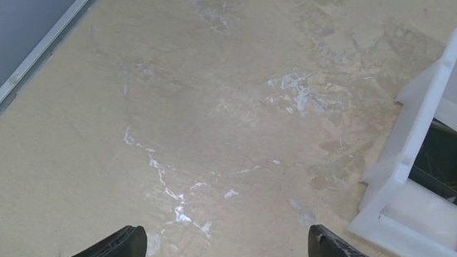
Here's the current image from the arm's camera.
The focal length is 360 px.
Which half of the picture would contain the black card at <451, 161>, left or right, after a flip that keeps the top and bottom edges where they are?
Answer: Left
Which vertical edge of the frame is not the closest one to the black card at <451, 161>, right or left?
Answer: Left
